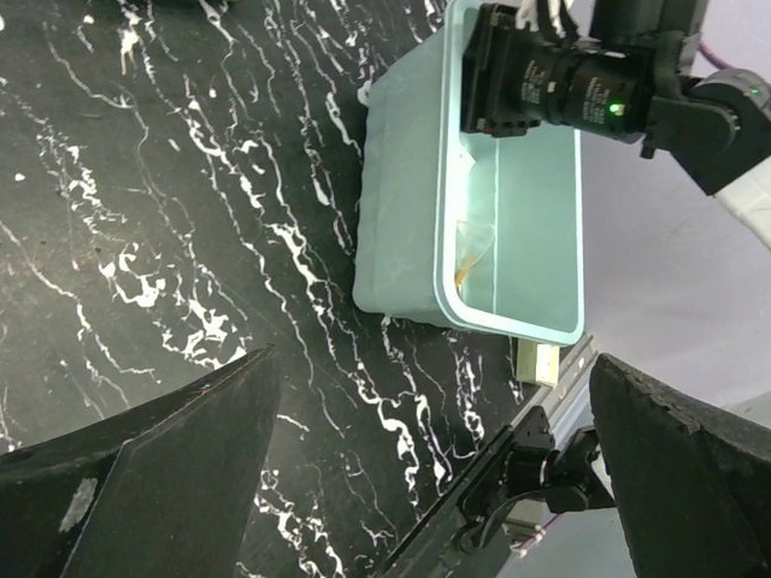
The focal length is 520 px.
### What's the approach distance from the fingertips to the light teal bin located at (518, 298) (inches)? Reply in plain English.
Along where the gripper points, the separation between its tips and the light teal bin located at (518, 298) is 11.2 inches.

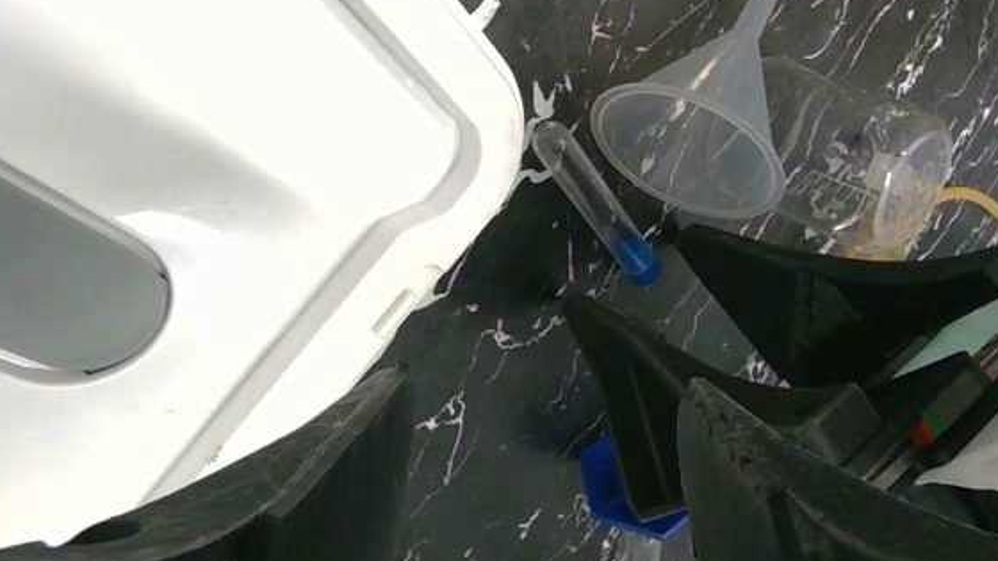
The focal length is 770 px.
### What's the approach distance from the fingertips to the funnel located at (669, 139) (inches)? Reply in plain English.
Along where the gripper points, the separation between its tips and the funnel located at (669, 139) is 4.8 inches.

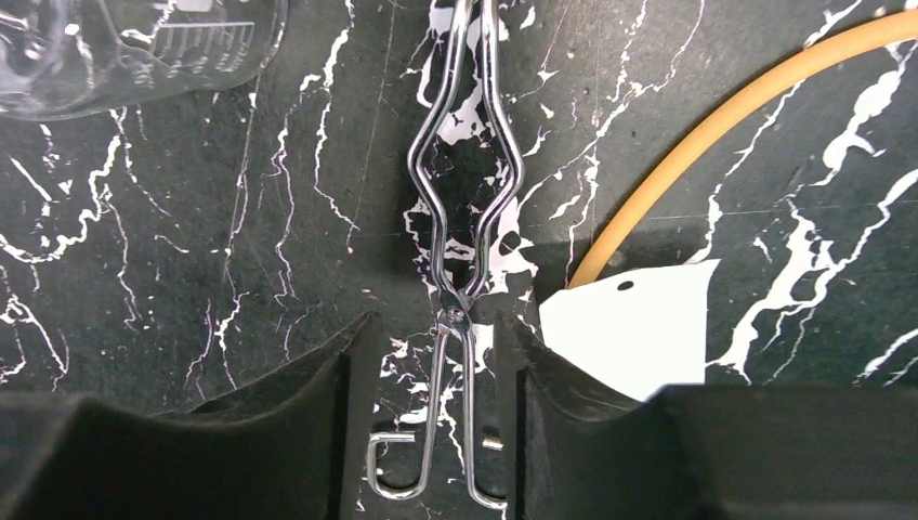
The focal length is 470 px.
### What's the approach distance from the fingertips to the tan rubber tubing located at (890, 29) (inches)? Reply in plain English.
Along where the gripper points, the separation between its tips and the tan rubber tubing located at (890, 29) is 1.8 inches.

